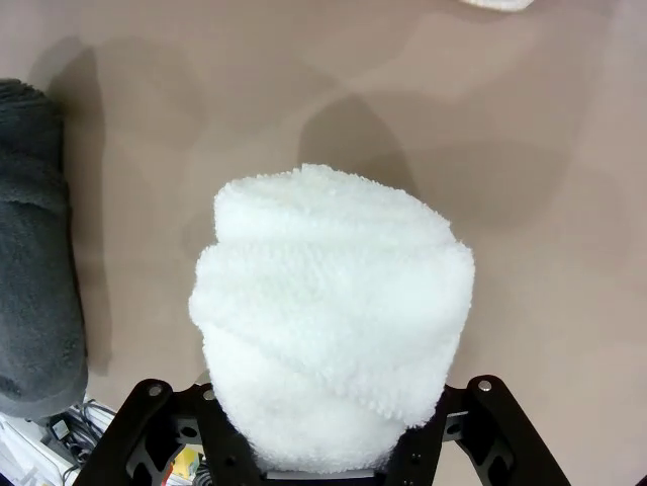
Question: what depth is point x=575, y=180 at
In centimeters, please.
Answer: I'd say 12.3 centimeters.

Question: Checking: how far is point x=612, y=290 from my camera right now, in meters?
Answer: The camera is 0.137 meters from point x=612, y=290.

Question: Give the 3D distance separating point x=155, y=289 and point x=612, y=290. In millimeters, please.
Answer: I'd say 235 millimeters.

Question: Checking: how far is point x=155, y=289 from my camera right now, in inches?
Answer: 7.2 inches from the camera.

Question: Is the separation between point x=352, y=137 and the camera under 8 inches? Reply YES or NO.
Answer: YES

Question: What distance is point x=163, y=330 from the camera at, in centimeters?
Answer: About 19.5 centimeters.

